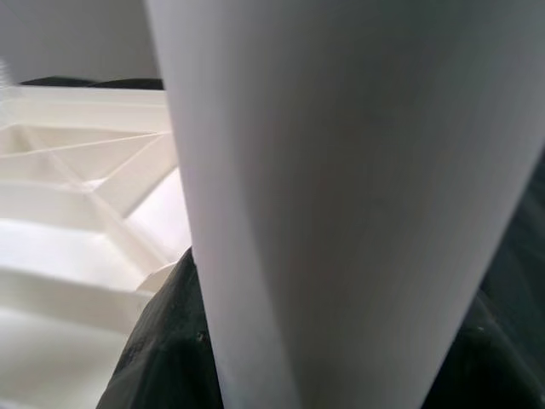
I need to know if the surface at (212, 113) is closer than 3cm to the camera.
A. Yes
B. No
B
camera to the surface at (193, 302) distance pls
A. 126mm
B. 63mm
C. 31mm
B
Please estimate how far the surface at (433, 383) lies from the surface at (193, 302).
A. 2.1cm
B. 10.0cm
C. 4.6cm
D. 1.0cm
C
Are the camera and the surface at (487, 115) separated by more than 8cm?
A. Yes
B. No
B
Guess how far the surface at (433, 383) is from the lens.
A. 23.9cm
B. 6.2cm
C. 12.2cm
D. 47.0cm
B
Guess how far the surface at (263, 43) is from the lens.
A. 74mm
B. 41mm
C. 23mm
B
